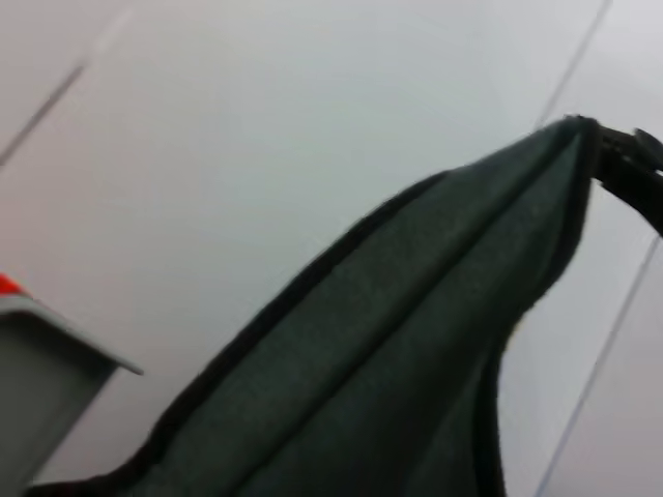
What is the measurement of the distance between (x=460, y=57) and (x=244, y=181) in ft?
0.896

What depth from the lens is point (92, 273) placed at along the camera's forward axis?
45.2 centimetres

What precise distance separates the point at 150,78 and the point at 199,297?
17.0 cm

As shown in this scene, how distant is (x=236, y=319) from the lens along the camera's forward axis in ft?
1.741

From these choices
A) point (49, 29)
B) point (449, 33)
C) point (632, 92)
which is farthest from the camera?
point (632, 92)

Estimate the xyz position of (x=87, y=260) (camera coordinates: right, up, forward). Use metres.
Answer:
(-0.167, -0.006, 0.448)

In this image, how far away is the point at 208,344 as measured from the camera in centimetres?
51.9

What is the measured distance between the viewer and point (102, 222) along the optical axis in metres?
0.449

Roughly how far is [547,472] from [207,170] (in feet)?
2.171

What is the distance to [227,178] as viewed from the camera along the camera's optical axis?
0.498m

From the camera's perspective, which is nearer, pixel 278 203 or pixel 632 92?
pixel 278 203

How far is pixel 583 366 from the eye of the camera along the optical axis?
2.940 ft

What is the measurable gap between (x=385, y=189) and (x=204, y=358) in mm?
231

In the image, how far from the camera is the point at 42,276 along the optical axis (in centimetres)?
43.3

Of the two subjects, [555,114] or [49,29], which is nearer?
[49,29]

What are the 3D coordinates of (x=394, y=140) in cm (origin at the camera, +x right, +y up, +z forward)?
(6.6, 10.6, 59.9)

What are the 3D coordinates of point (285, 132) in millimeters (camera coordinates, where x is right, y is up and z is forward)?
(-33, 99, 522)

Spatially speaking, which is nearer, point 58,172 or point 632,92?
point 58,172

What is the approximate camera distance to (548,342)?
2.730ft

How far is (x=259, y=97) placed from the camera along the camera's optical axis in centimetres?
50.3

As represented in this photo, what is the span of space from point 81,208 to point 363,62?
0.272 m

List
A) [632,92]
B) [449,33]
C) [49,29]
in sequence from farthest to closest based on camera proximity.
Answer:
1. [632,92]
2. [449,33]
3. [49,29]

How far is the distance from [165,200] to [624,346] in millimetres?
724
